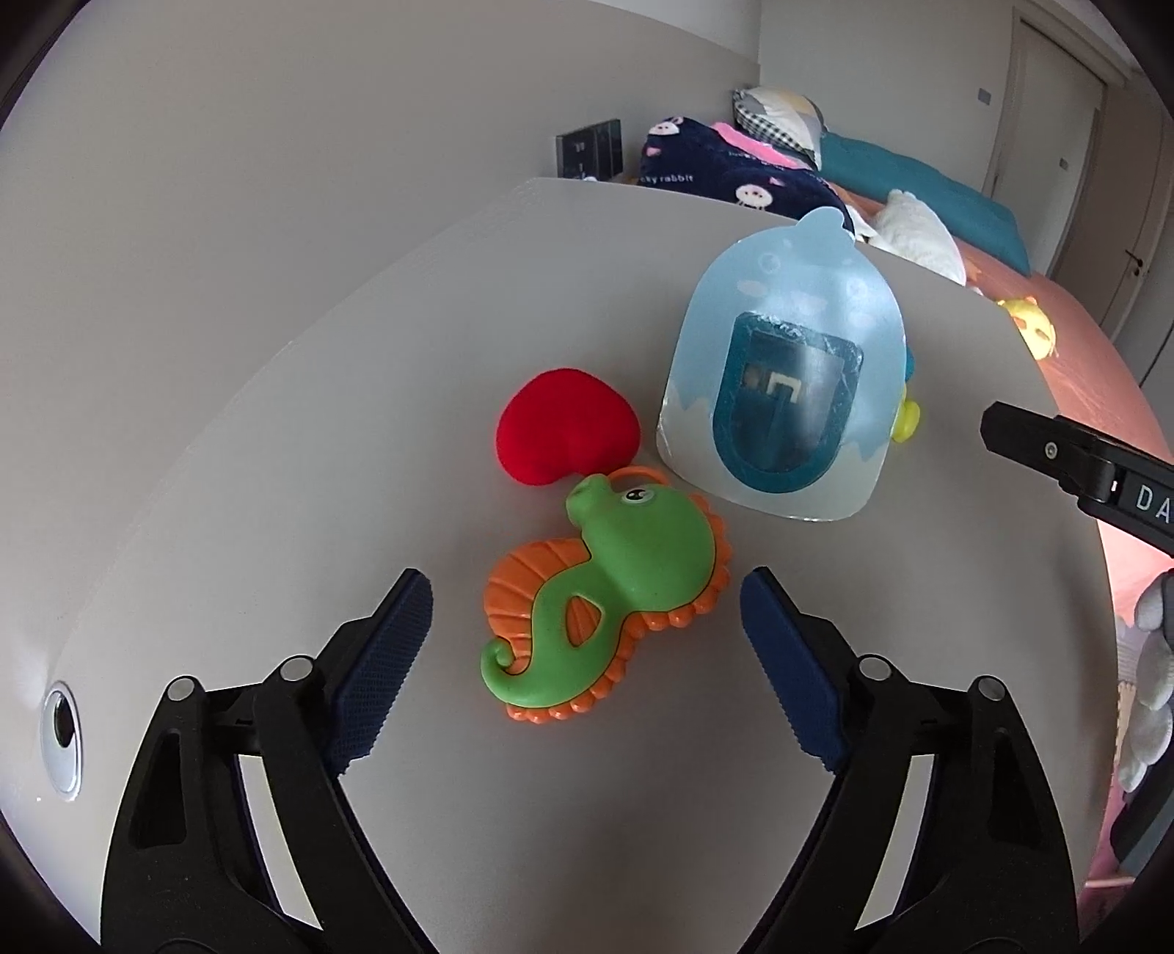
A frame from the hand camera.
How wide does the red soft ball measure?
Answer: About 46mm
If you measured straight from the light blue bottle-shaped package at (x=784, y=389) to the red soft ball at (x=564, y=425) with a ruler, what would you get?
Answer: About 73mm
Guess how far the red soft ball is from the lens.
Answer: About 144mm
